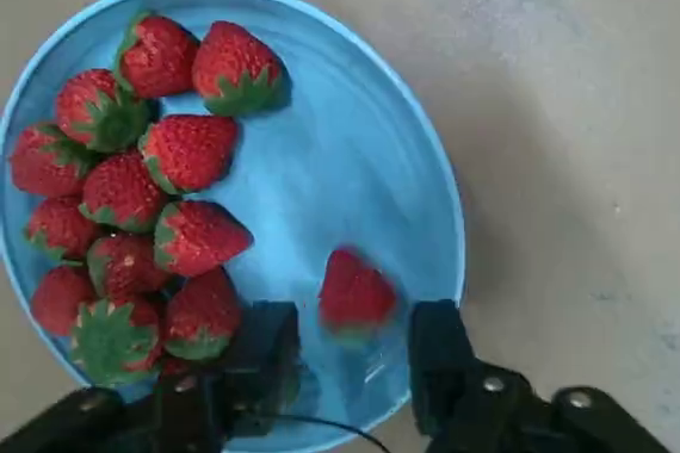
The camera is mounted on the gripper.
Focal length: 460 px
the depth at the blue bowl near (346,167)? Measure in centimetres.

about 18.8 centimetres

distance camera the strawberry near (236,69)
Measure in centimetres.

about 16.0 centimetres

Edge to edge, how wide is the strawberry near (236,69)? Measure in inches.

about 1.2 inches

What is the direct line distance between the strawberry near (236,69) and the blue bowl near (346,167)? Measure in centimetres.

about 5.6 centimetres

